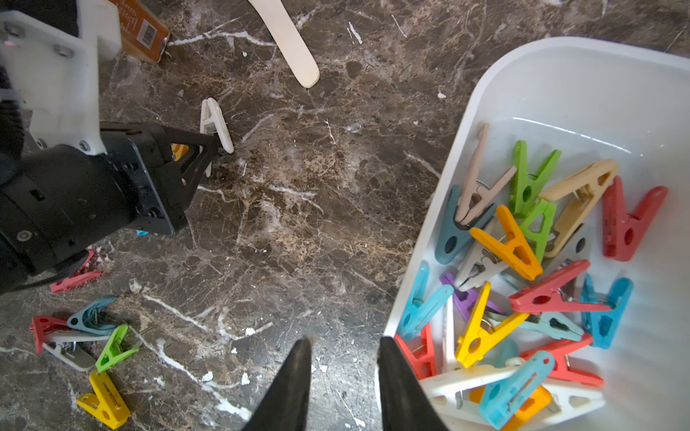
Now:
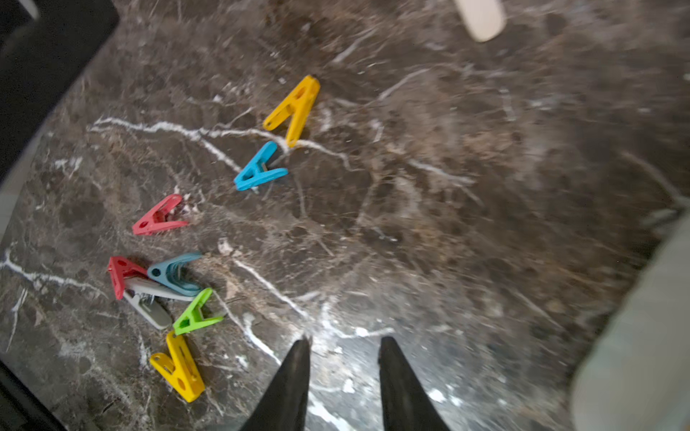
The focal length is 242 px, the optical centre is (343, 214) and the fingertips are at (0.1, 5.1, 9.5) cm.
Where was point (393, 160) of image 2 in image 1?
[257, 188]
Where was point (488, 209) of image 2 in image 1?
[327, 213]
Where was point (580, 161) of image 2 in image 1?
[382, 165]
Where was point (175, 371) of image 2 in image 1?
[100, 405]
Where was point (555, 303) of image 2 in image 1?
[379, 274]
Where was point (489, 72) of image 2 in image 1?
[316, 109]
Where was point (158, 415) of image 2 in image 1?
out of view
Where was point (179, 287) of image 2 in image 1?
[97, 329]
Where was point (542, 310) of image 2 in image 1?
[372, 282]
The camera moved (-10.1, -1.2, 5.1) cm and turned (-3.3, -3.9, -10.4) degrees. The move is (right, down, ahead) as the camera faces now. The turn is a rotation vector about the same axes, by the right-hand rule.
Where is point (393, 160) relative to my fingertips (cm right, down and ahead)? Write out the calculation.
Match in image 1: (257, 188)
Lens distortion: small
Corrected for the turn = (257, 188) rotated by (3.3, 3.9, 10.4) degrees = (282, 161)
Parallax in x = 282 - 393 = -111 px
Pixels from centre = 282 - 343 = -61 px
Depth = (focal length * move right - pixels from centre * move ahead) / parallax = (242 * (-10.1) - (-61) * 5.1) / (-111) = (-2444.2 - (-311.1)) / (-111) = -2133.1 / (-111) = 19.2 cm
Right of the camera ~ 4.0 cm
Down from the camera ~ -4.0 cm
Offset = (right, down, depth) - fingertips = (4.0, -4.0, 19.2) - (0.1, 5.1, 9.5) = (3.9, -9.1, 9.7) cm
Is that point where the fingertips would close? no
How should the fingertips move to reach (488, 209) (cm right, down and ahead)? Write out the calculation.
Match in image 1: (327, 213)
Lens distortion: small
Corrected for the turn = (327, 213) rotated by (3.3, 3.9, 10.4) degrees = (345, 198)
Parallax in x = 345 - 488 = -143 px
Pixels from centre = 345 - 343 = 2 px
Depth = (focal length * move right - pixels from centre * move ahead) / parallax = (242 * (-10.1) - 2 * 5.1) / (-143) = (-2444.2 - 10.2) / (-143) = -2454.4 / (-143) = 17.2 cm
Right of the camera = (x - centre x) * depth / focal length = (488 - 343) * 17.2 / 242 = 10.3 cm
Down from the camera = (y - centre y) * depth / focal length = (209 - 214) * 17.2 / 242 = -0.4 cm
Offset = (right, down, depth) - fingertips = (10.3, -0.4, 17.2) - (0.1, 5.1, 9.5) = (10.2, -5.5, 7.7) cm
Is that point where the fingertips would close? no
